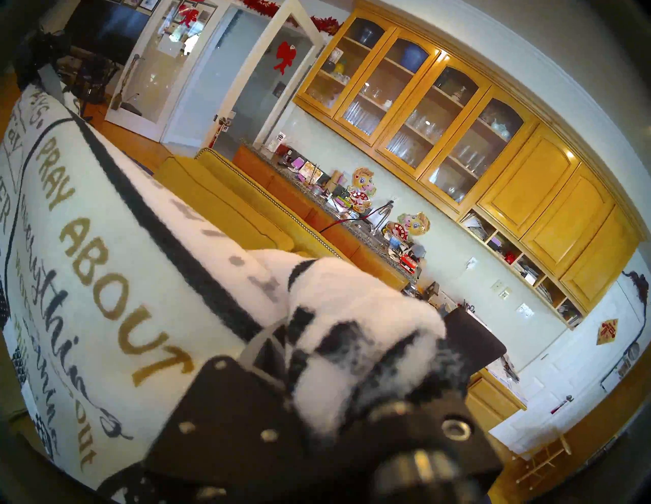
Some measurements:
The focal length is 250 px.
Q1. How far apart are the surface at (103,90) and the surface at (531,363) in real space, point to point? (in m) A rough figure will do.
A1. 6.24 m or so.

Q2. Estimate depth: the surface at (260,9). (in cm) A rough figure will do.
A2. 226 cm or so.

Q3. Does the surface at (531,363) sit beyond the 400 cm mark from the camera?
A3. No.

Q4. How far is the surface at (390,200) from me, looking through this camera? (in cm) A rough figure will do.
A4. Its depth is about 224 cm.

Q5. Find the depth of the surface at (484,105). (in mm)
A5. Estimated at 1586 mm.

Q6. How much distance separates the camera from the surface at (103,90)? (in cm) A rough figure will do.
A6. 280 cm from the camera.

